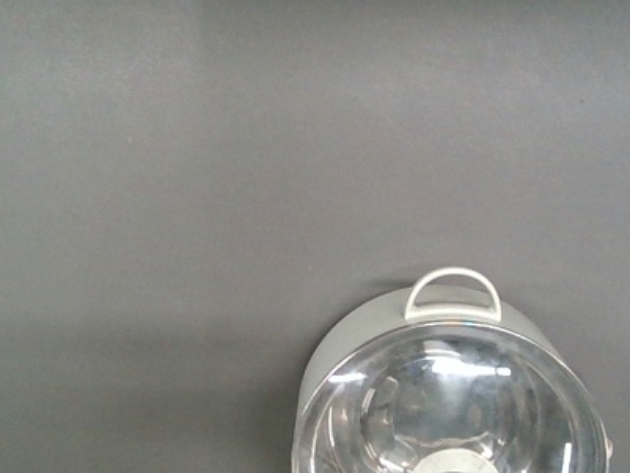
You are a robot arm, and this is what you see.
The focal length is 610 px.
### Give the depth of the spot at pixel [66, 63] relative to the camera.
The camera is 55.9cm from the spot at pixel [66, 63].

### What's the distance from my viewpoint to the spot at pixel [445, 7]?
The camera is 53.5cm from the spot at pixel [445, 7].

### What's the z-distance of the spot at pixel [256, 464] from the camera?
Around 59.5cm.

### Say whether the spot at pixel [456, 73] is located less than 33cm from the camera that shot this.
no

